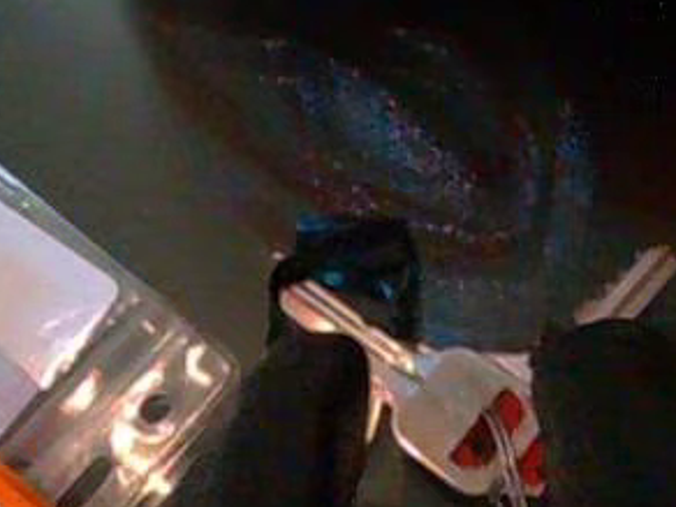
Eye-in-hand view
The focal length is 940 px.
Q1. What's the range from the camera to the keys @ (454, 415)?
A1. Around 5.6 inches.

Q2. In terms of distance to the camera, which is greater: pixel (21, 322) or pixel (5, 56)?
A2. Pixel (5, 56).

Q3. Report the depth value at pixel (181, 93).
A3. Around 7.1 inches.

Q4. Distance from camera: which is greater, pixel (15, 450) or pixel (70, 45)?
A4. Pixel (70, 45).

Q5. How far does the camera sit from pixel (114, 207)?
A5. Around 6.7 inches.

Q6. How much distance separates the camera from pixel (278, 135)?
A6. Around 6.9 inches.

